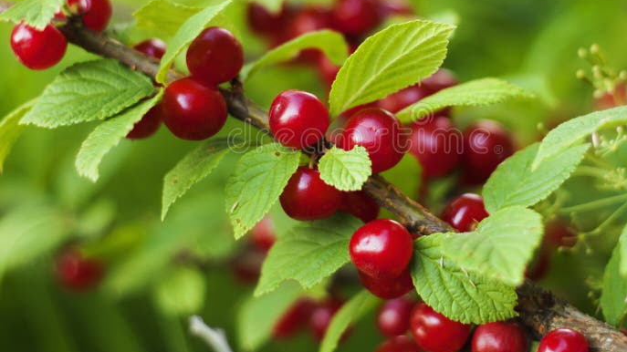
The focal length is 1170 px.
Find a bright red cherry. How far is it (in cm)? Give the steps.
Pixel: (374, 137)
Endpoints: (350, 118), (402, 157)
Apparent size = sqrt((402 - 350)^2 + (157 - 118)^2) = 65 px
True size ≈ 1.4 cm
Distance = focal length * true size / apparent size = 1170 * 1.4 / 65 = 25.2 cm
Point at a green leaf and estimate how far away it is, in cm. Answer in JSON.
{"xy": [602, 122], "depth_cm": 20.2}
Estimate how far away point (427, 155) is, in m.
0.308
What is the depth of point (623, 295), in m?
0.241
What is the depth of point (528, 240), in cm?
20.5
